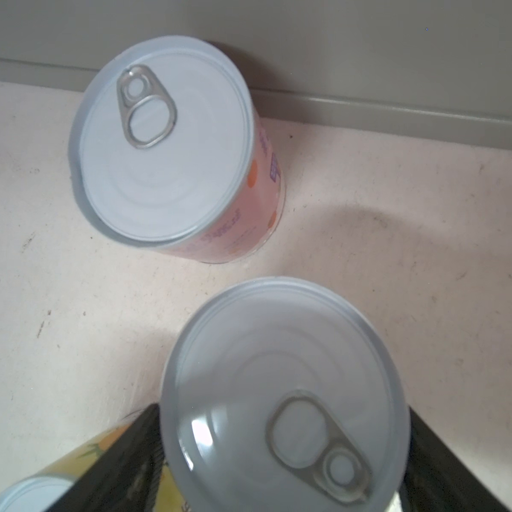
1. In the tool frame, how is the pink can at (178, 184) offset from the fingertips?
Left: 34 mm, then up: 63 mm, then forward: 41 mm.
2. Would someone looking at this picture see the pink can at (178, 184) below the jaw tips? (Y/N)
N.
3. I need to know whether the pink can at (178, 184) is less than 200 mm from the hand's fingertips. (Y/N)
Y.
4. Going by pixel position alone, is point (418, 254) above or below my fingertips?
Above.
